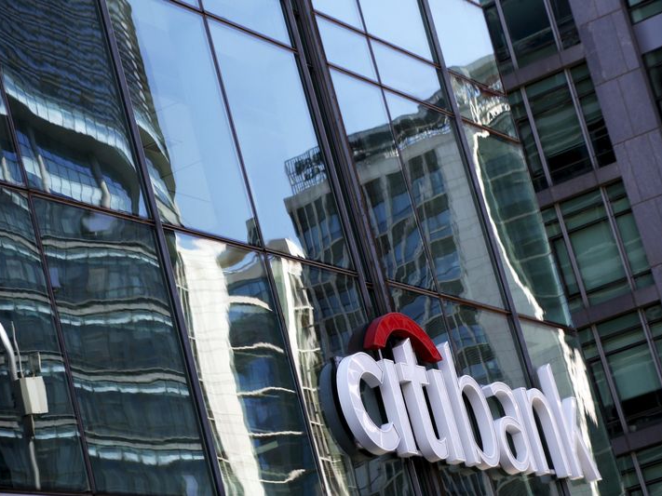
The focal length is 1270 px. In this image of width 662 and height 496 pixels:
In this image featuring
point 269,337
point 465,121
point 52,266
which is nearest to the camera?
point 52,266

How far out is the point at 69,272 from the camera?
45.0ft

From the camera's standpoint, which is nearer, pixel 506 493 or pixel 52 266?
pixel 52 266

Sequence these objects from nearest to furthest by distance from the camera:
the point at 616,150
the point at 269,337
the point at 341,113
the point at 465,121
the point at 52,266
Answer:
the point at 52,266 < the point at 269,337 < the point at 341,113 < the point at 465,121 < the point at 616,150

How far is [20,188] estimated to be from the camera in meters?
13.5

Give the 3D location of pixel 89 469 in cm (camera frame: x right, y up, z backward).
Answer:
(-244, -225, -1281)

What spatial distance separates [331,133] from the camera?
20.1 metres

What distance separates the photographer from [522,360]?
903 inches

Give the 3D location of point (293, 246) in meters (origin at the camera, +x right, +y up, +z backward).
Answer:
(-0.53, 0.03, -17.96)

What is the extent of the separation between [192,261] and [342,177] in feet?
16.1

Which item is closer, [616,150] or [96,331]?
[96,331]

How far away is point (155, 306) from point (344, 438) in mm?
3628

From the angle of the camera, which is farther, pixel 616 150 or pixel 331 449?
pixel 616 150

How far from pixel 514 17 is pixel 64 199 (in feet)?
117

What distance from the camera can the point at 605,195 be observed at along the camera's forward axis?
145ft

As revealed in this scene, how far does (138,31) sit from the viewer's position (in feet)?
53.7

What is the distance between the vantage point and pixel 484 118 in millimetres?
25344

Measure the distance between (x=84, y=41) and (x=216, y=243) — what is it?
9.93ft

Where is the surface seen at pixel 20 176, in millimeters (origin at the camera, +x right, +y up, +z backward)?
(-3336, 769, -13553)

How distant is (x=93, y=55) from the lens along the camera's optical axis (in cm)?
1553

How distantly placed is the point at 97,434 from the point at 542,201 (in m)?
33.2

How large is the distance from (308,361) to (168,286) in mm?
2867

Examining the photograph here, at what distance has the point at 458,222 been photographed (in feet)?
74.6
